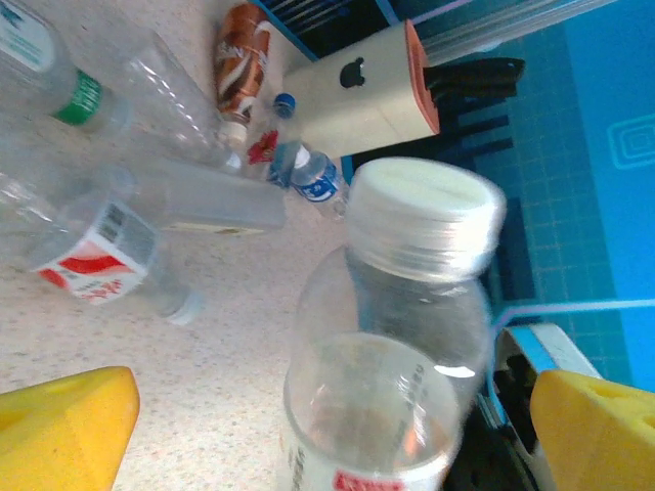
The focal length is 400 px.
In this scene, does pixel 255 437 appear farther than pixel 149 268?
Yes

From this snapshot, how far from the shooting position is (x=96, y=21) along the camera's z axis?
1.122 ft

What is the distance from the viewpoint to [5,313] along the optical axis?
0.828 feet

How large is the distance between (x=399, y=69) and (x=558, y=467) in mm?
507

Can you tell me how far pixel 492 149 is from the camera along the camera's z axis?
70.8 cm

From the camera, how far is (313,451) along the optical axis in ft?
0.426

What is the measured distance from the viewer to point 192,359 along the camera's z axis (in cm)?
37.9

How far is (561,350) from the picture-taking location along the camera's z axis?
0.161 metres

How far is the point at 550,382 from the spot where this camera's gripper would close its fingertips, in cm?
4.8

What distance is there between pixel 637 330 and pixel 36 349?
2.403 feet

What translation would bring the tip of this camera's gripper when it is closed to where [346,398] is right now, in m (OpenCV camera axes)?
(0.005, 0.015, 0.034)

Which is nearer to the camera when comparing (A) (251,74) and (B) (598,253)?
(A) (251,74)

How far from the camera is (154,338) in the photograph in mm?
345

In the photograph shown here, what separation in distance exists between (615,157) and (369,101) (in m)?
0.409

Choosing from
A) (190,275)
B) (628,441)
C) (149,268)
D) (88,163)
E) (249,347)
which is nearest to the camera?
(628,441)

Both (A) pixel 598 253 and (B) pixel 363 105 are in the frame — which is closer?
(B) pixel 363 105

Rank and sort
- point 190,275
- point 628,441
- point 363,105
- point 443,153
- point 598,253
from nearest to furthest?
point 628,441 < point 190,275 < point 363,105 < point 598,253 < point 443,153

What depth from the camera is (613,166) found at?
0.618 m

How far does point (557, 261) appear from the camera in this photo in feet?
2.114

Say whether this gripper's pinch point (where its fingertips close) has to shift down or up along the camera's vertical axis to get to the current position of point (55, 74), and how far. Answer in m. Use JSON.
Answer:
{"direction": "up", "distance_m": 0.143}

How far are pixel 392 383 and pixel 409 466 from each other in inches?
1.12

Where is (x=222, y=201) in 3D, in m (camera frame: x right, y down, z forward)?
(-0.097, -0.041, 0.369)

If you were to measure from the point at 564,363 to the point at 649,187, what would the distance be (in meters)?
0.602

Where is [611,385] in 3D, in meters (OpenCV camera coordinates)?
(0.058, 0.029, 0.080)

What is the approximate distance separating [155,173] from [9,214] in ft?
0.375

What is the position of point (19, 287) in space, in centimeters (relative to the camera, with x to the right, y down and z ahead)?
(-20.4, 2.9, 26.1)

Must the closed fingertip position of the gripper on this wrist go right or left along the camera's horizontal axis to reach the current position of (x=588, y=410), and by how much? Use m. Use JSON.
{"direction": "right", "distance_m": 0.048}
